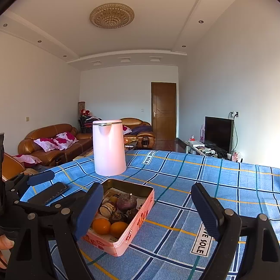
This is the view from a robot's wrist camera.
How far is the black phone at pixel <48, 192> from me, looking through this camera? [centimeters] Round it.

about 34 centimeters

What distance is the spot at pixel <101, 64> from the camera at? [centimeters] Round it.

about 387 centimeters

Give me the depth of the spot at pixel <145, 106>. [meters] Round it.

about 4.40 meters

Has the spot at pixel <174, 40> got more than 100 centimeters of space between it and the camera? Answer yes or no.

yes

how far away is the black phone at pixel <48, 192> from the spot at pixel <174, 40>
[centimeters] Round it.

about 357 centimeters

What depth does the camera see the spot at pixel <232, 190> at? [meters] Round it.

about 0.33 meters

